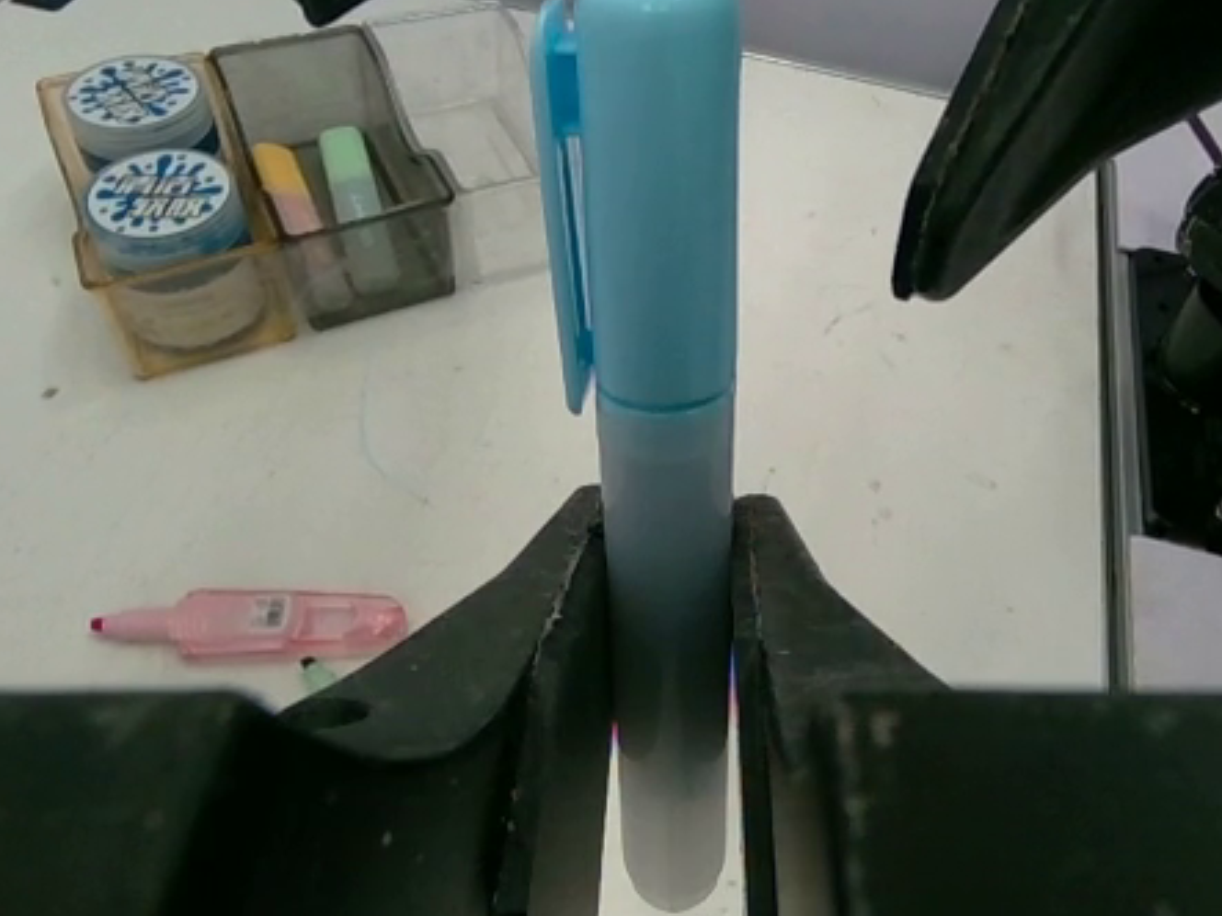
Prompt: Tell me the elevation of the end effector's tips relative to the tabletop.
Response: 274 mm

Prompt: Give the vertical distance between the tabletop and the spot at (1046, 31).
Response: 356 mm

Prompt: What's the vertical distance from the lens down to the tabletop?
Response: 398 mm

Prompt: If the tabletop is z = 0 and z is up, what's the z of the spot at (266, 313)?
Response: 20 mm

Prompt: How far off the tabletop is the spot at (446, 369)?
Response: 0 mm

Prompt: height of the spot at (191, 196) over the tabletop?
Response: 73 mm

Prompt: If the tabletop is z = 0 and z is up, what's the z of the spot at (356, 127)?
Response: 20 mm

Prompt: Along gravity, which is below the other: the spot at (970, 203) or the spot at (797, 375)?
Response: the spot at (797, 375)

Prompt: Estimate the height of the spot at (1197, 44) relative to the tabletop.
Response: 341 mm

